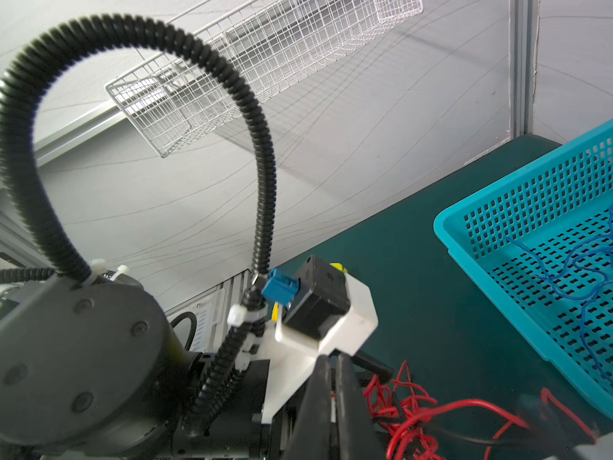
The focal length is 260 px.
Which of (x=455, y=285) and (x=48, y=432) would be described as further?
(x=455, y=285)

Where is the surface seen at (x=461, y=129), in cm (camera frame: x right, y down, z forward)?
(35.0, -21.3, 54.4)

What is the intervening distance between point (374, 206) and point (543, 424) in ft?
1.485

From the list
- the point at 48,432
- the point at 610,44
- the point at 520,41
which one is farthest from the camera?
the point at 520,41

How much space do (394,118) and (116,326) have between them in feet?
1.768

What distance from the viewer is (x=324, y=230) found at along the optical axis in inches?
25.09

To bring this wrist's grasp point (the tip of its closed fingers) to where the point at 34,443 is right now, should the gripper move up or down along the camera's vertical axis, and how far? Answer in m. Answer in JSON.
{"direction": "down", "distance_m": 0.020}

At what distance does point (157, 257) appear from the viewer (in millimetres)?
619

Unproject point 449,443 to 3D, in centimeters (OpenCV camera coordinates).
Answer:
(15.5, 21.6, 27.1)

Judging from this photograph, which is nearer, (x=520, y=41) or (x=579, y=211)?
(x=579, y=211)

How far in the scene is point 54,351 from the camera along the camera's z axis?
0.117 meters

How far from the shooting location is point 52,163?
1.609ft

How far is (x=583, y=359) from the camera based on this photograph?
9.98 inches

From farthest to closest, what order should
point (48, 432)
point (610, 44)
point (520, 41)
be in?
1. point (520, 41)
2. point (610, 44)
3. point (48, 432)

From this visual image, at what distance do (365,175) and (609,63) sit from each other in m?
0.426

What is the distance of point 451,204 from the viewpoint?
1.633ft

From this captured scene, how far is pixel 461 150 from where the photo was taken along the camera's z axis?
0.572 m

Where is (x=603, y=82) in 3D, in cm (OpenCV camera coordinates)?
(48.6, -22.7, 36.5)

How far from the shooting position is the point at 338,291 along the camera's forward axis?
134 mm

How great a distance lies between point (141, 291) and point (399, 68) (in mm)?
526

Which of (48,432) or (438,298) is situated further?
(438,298)

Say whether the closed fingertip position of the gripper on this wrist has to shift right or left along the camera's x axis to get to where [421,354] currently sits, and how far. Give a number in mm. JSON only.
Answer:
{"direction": "right", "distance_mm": 149}

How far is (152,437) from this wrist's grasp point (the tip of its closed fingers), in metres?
0.111

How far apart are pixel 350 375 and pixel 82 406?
0.102 m

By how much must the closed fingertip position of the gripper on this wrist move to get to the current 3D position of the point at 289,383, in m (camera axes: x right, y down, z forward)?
(-0.018, 0.036, 0.059)

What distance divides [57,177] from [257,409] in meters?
0.564

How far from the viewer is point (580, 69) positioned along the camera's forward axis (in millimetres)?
390
